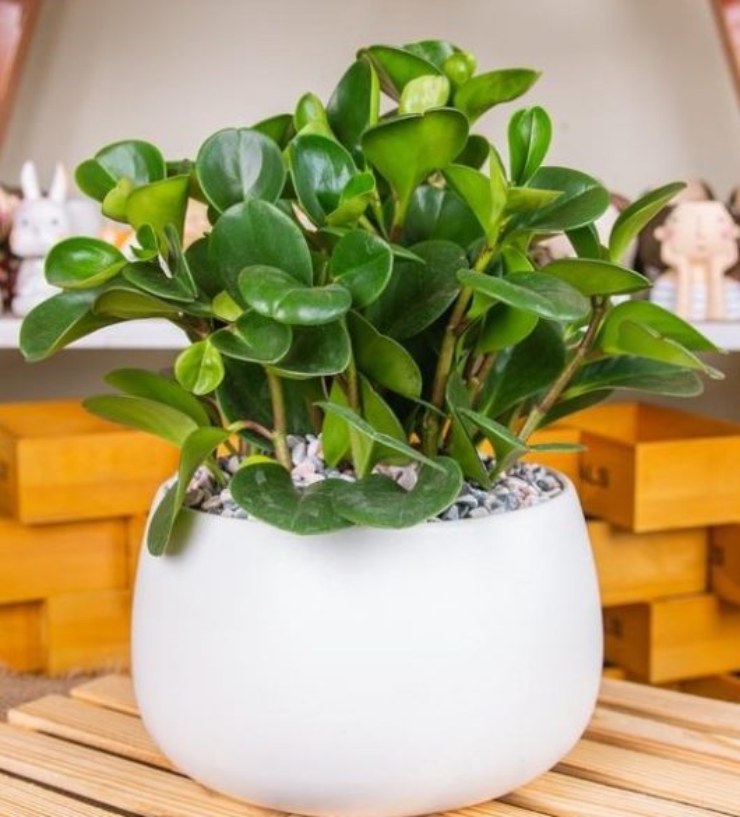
Query: Report the depth value at the wooden slat located at (x=90, y=728).
A) 0.899 meters
B) 0.524 meters
Result: A)
Query: What depth does the camera see the green plant located at (x=367, y=292) at?
A) 1.090 meters
B) 1.582 meters
C) 0.751 meters
Result: C)
Query: Which is at a greater distance from the camera, pixel (x=723, y=280) or the pot rim located at (x=450, y=525)?
A) the pot rim located at (x=450, y=525)
B) pixel (x=723, y=280)
Result: B)
Query: camera to pixel (x=306, y=299) distance pls
A) 0.336 meters
B) 0.154 meters
C) 1.592 meters
D) 0.731 meters
Result: D)
Query: Please report how much more distance separates the camera from the bunny figurine with ears located at (x=37, y=235) than from pixel (x=191, y=534).
A) 0.607 meters
B) 0.404 meters
Result: A)
Query: Work out how far the wooden slat located at (x=90, y=728) is from pixel (x=191, y=534).
A) 0.700 meters
B) 0.152 meters
C) 0.326 meters
Result: B)
Query: distance the green plant located at (x=367, y=292) and the bunny figurine with ears located at (x=37, y=235)
A) 0.694 meters
B) 1.221 meters
Result: A)
Query: Depth reading at pixel (x=0, y=165)?
A) 1.645 meters
B) 0.241 meters
C) 0.868 meters
D) 0.457 meters
Result: A)
